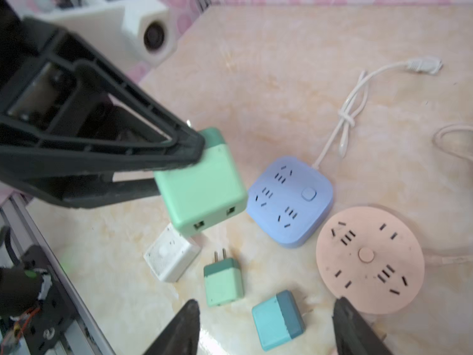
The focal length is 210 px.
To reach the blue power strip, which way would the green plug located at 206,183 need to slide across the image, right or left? right
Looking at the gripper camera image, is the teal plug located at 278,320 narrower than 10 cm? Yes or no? Yes.
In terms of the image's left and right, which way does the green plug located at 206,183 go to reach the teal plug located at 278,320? right
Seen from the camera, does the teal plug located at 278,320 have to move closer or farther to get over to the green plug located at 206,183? closer
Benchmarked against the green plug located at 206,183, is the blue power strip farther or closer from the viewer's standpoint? farther
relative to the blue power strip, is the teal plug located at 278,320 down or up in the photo down
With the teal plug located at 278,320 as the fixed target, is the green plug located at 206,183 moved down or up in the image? down
